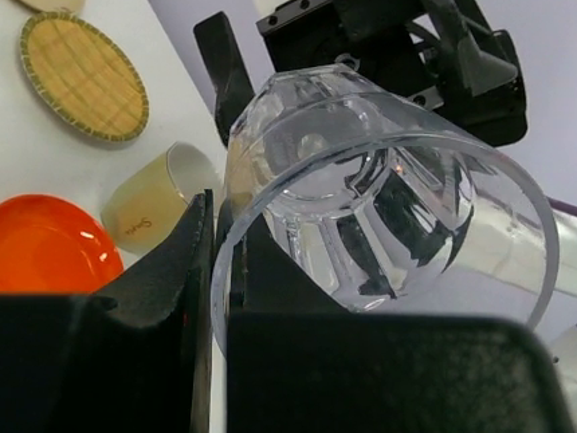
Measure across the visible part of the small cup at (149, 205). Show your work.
True size ≈ 12.4 cm
Opposite edges: (112, 238), (205, 157)
Apparent size = √((205 - 112)² + (238 - 157)²) = 123 px
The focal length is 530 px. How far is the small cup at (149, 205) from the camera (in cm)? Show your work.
Depth = focal length × true size / apparent size = 530 × 12.4 / 123 = 53.4 cm
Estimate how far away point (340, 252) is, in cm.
17.8
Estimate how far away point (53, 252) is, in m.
0.463
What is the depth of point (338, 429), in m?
0.029
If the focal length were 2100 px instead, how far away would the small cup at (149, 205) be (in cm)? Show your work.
Depth = focal length × true size / apparent size = 2100 × 12.4 / 123 = 211.7 cm
